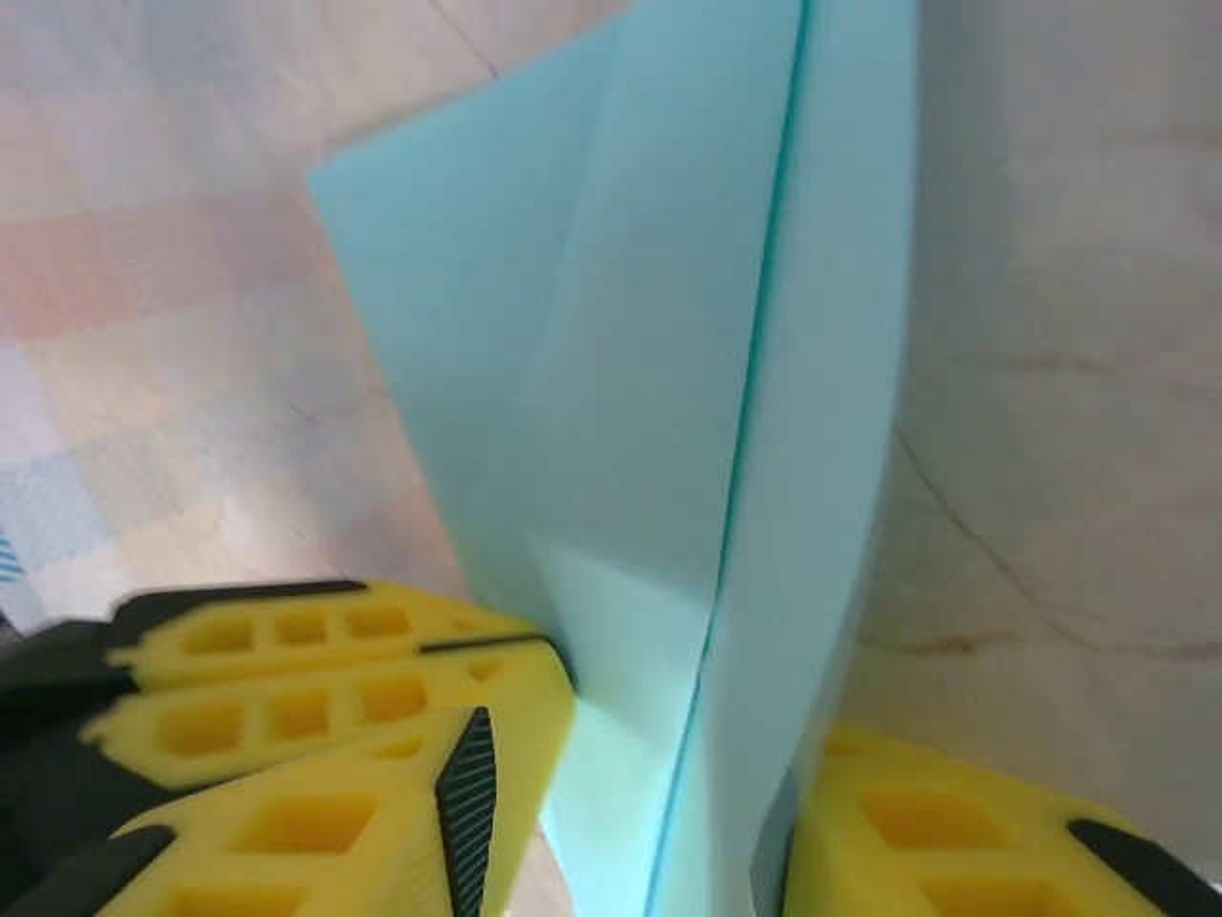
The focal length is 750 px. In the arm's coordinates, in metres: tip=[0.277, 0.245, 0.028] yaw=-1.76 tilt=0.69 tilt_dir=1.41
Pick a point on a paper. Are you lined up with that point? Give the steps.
Paper: pixel (558, 247)
Where the gripper would land if lowered vertically: (690, 669)
Offset right in the image ≈ -0.021 m
Offset up in the image ≈ 0.055 m
Image right, in the arm's axes = (cos(yaw), sin(yaw)) = (cos(-1.76), sin(-1.76)) = (-0.188, -0.982)
Image up, in the arm's axes = (-sin(yaw), cos(yaw)) = (0.982, -0.188)
Move = offset right × image right + offset up × image up = -0.021 × (-0.188, -0.982) + 0.055 × (0.982, -0.188) = (0.058, 0.010) m
Goal = tip + move = (0.277, 0.245) + (0.058, 0.010) = (0.335, 0.255) m
Distance to move = √(0.058² + 0.010²) = 0.059 m
Lined up (within 0.02 m)? 0.059 ≥ 0.02, so no
